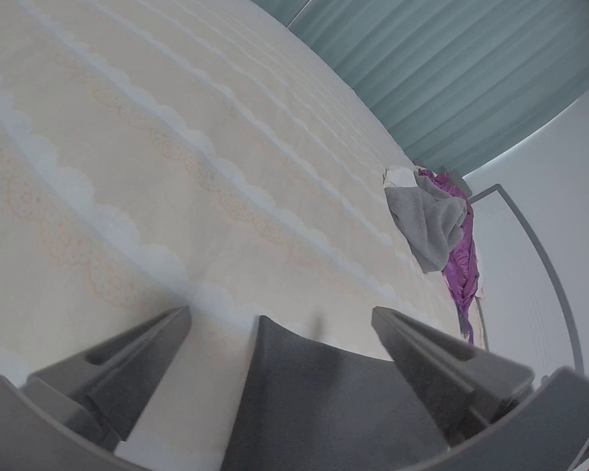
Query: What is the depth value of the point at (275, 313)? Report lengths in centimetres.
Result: 11 cm
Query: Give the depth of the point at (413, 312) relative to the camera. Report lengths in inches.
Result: 9 in
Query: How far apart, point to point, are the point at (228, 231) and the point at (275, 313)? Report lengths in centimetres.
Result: 5 cm
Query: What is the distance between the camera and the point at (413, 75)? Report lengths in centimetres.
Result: 97 cm
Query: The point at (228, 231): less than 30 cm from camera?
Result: yes
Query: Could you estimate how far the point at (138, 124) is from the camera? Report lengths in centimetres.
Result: 9 cm
